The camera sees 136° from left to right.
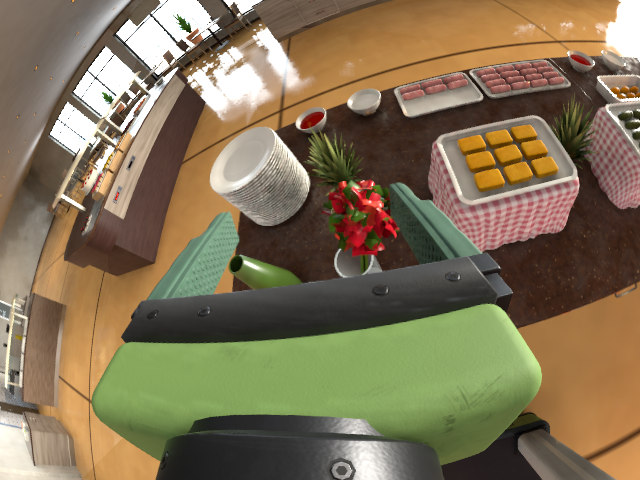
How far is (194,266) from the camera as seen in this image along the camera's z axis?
0.124 metres

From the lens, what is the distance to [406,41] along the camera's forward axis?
92.92 inches

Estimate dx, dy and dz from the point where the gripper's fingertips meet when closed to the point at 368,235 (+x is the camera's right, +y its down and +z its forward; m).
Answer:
(0.078, 0.012, 0.209)

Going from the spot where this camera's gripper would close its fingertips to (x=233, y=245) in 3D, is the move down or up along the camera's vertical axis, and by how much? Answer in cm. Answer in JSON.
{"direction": "down", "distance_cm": 2.2}

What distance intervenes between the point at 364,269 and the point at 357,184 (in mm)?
217

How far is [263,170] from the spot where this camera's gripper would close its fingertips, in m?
0.491

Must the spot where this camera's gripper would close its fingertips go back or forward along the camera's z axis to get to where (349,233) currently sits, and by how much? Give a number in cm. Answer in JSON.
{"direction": "forward", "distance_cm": 19.2}

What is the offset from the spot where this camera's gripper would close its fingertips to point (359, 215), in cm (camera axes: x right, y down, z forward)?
(6.1, -1.5, 18.7)

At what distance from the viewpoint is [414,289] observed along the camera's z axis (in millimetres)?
66

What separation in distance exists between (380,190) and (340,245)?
0.336 ft

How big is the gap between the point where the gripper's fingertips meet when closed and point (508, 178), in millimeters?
421

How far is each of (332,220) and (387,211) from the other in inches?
3.36

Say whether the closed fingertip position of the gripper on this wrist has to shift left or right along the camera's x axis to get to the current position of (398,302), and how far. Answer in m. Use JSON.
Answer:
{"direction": "right", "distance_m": 0.026}

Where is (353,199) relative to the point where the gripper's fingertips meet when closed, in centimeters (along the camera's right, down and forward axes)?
(5.4, -3.9, 19.5)

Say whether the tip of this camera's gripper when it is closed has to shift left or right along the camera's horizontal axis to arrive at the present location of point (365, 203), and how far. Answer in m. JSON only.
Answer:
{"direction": "right", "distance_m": 0.071}

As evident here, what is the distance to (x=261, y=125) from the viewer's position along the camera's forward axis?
2691 mm

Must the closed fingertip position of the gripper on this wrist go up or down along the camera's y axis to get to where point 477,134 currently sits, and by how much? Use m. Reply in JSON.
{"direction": "up", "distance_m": 0.204}

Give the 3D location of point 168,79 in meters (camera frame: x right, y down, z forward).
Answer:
(-2.206, -2.337, 3.016)

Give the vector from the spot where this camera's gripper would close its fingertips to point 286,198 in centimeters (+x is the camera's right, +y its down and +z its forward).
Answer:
(-8.5, -9.4, 54.1)

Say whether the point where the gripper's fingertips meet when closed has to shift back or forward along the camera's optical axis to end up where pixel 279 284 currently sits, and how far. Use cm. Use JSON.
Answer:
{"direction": "forward", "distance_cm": 40.9}
